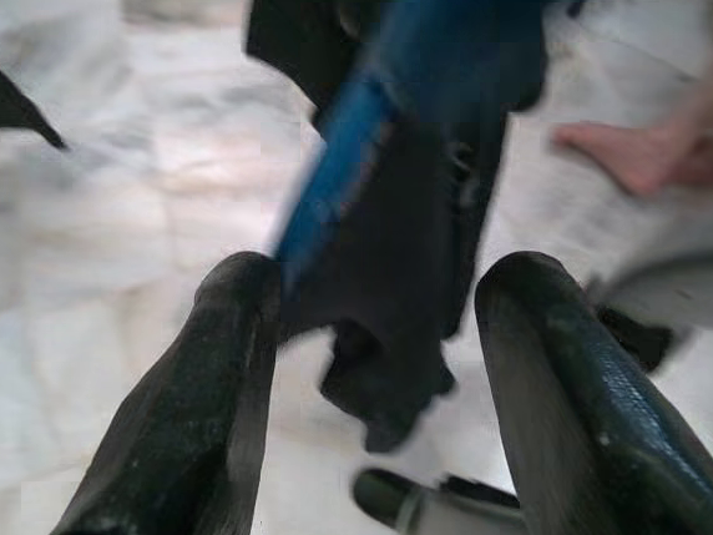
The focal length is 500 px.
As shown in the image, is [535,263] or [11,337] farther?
[11,337]

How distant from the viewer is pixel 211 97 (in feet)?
3.22

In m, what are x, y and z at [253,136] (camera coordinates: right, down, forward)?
(-0.197, -0.250, 0.952)

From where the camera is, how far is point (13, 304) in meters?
0.84

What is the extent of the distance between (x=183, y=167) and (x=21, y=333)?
399 mm

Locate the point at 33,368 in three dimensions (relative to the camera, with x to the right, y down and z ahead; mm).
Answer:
(-535, 167, 805)

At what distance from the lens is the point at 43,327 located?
32.54 inches

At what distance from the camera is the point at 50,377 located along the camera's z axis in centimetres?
80.1

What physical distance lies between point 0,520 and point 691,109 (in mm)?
1267

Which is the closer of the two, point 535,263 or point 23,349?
point 535,263

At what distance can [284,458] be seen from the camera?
2.407 feet

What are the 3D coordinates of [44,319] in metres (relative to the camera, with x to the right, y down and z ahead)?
(-0.532, 0.090, 0.831)

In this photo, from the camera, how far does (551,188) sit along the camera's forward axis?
0.91m

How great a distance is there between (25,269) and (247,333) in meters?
0.97

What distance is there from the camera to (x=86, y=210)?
0.89 m

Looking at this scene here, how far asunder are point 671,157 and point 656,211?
0.10 metres

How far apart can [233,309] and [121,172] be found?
0.96 m

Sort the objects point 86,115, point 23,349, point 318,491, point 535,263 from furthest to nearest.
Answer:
point 86,115 → point 23,349 → point 318,491 → point 535,263

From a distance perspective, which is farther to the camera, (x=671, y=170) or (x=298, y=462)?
(x=671, y=170)

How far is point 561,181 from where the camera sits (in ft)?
3.00

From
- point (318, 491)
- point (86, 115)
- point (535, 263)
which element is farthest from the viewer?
point (86, 115)

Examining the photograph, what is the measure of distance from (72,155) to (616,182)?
39.96 inches

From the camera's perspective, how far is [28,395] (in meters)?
0.79
